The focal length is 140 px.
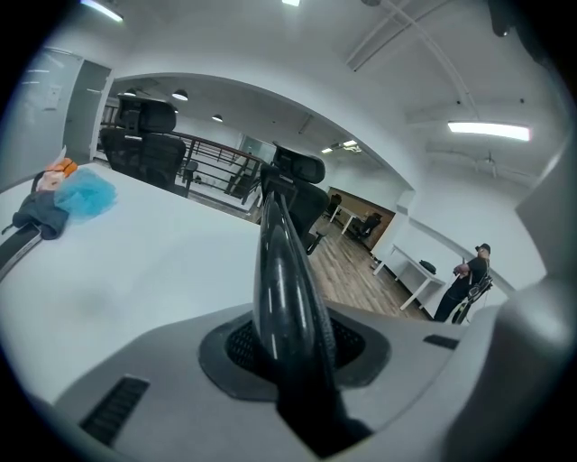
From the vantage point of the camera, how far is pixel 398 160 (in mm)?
2338

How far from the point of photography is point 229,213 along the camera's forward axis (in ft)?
7.34

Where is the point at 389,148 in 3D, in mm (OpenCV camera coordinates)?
(2047, -1766, 2225)

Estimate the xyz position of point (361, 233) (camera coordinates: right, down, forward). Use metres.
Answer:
(2.215, 0.023, 3.993)

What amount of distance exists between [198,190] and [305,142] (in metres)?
5.09

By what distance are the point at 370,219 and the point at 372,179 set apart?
6.339ft

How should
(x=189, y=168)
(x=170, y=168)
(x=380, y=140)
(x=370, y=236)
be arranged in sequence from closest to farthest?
(x=170, y=168), (x=189, y=168), (x=380, y=140), (x=370, y=236)

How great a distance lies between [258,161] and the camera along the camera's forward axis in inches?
90.50

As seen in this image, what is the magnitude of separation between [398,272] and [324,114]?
12.643 feet

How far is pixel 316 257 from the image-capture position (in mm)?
2169

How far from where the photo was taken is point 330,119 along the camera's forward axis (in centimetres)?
194.1

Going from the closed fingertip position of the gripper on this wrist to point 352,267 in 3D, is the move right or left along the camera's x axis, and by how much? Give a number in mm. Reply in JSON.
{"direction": "right", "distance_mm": 1140}

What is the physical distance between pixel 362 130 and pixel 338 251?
250.8 centimetres

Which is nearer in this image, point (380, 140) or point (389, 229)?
point (380, 140)

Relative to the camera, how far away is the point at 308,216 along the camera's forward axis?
845 mm

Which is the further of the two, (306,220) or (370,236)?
(370,236)

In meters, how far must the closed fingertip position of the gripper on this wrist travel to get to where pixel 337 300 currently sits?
1.60

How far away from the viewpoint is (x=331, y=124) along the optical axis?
2.07 metres

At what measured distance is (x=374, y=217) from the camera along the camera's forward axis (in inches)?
145.25

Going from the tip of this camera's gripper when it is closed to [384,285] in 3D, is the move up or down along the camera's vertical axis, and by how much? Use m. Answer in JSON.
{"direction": "down", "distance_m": 1.001}

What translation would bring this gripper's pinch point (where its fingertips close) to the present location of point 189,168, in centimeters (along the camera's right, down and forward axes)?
(-85.8, -59.2, 81.4)

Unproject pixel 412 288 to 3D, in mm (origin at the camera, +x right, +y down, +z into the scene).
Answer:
(2770, 1278, 2375)

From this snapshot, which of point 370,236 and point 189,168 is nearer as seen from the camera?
point 189,168

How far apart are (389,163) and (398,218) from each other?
1.61 m

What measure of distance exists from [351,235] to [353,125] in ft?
11.95

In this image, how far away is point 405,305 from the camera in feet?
5.57

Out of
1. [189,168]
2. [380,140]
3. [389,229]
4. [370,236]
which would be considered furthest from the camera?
[370,236]
